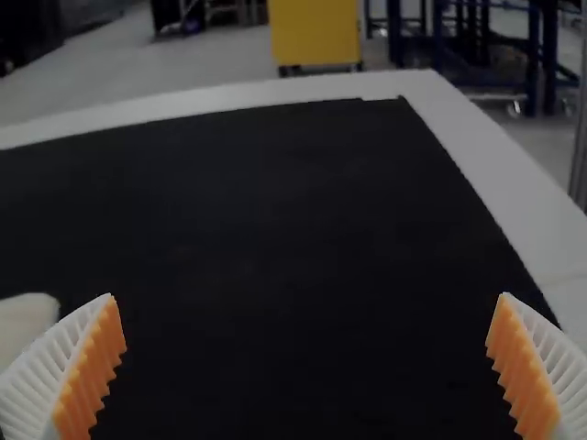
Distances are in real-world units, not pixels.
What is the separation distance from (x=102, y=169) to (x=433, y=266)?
51.6cm

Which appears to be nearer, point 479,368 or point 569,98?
point 479,368

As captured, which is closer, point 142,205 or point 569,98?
point 142,205

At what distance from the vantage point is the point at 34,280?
46.5 centimetres

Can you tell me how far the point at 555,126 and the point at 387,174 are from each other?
2.97m

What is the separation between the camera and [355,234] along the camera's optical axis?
499 mm

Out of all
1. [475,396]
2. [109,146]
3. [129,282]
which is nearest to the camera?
[475,396]

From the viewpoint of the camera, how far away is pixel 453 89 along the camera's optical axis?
957 mm

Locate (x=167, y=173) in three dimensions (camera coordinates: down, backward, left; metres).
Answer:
(-0.079, -0.671, 0.182)

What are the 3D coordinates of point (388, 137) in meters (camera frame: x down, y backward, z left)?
(-0.137, -0.718, -0.128)

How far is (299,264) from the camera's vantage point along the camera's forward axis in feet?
1.52

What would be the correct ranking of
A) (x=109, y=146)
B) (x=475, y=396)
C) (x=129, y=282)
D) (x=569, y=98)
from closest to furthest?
(x=475, y=396)
(x=129, y=282)
(x=109, y=146)
(x=569, y=98)

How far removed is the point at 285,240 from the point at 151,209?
185 millimetres

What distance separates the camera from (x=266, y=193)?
588 mm

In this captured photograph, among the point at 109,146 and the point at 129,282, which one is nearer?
the point at 129,282

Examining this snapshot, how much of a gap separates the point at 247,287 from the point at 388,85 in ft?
2.25

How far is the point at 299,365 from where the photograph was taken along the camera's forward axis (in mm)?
352

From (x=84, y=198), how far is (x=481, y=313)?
513 mm

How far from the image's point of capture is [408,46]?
14.407 ft

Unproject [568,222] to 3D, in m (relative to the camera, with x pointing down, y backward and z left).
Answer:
(-0.010, -0.488, -0.297)

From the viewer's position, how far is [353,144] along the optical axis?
70.3cm

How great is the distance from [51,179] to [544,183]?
71.6 cm

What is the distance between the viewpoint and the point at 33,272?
1.568 feet
